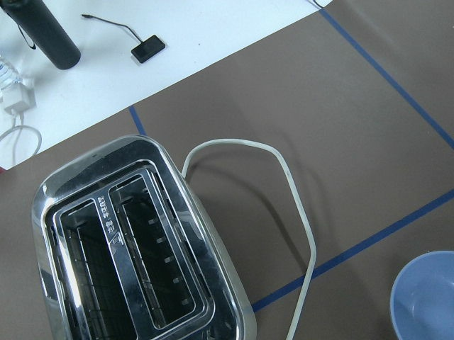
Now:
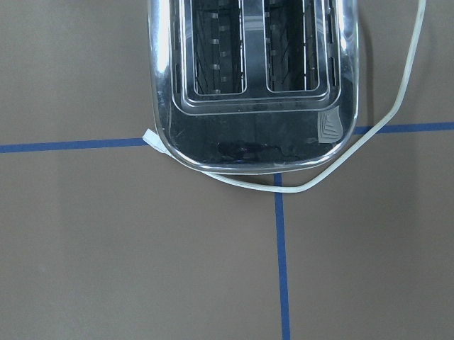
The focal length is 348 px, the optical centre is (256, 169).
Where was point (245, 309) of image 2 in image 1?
out of view
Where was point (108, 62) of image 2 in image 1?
out of view
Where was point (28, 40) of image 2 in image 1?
out of view
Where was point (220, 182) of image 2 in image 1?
out of view
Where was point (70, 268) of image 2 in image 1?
out of view
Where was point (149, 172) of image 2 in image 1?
out of view
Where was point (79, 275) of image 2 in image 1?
out of view
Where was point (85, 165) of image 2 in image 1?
out of view
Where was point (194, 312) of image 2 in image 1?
out of view
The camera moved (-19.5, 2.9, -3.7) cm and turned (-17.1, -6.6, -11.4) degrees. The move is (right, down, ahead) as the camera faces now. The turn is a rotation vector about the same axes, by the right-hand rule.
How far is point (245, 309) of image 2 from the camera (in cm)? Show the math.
In image 1: out of view, so can't triangulate
Depth ≈ 42.2 cm
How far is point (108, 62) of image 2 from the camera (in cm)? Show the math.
In image 1: out of view, so can't triangulate
Depth ≈ 43.0 cm
